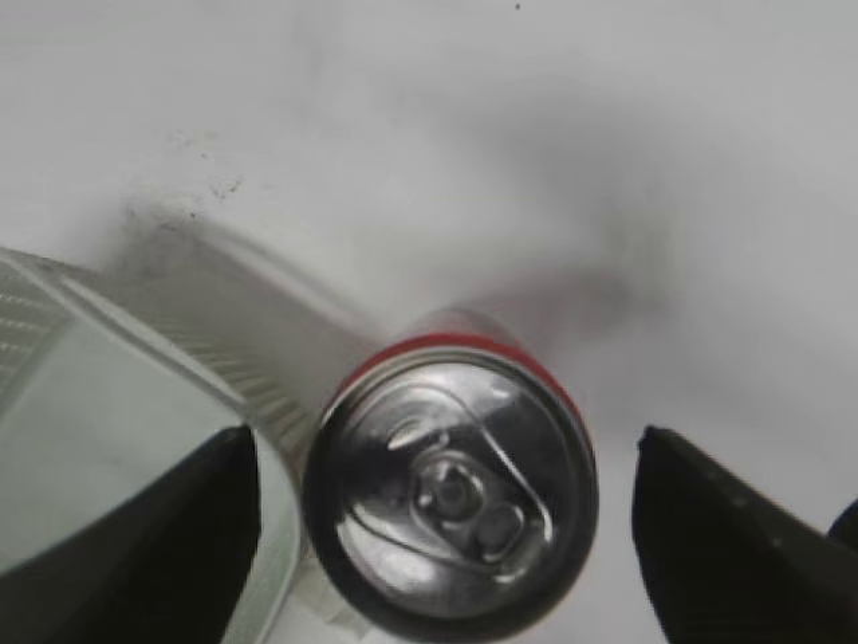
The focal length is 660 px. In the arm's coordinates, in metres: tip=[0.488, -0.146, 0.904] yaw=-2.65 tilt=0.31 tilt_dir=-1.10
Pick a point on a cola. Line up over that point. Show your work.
Cola: at (449, 510)
Spot straight below the gripper: (445, 481)
Error right in the picture: about 0.001 m
Error up in the picture: about 0.000 m
Picture right, in the arm's axes = (cos(yaw), sin(yaw)) = (cos(-2.65), sin(-2.65)) = (-0.882, -0.472)
Picture up, in the arm's axes = (-sin(yaw), cos(yaw)) = (0.472, -0.882)
Move = error right * picture right + error up * picture up = 0.001 * (-0.882, -0.472) + 0.000 * (0.472, -0.882) = (-0.001, 0.000) m
New position = tip + move = (0.488, -0.146) + (-0.001, 0.000) = (0.487, -0.146) m
Length of the move = sqrt((-0.001)^2 + 0.000^2) = 0.001 m
Already lined up (within 0.02 m)? 0.001 < 0.02, so yes
